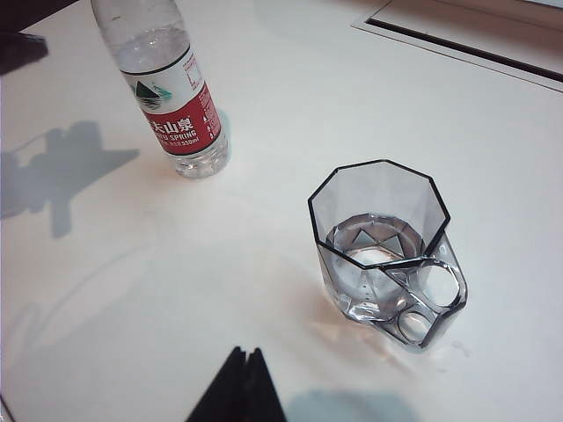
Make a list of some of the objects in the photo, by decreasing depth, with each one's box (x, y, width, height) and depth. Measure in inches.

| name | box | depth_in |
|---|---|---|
| plastic water bottle | [91, 0, 138, 178] | 11.2 |
| clear plastic mug | [308, 160, 159, 188] | 8.5 |

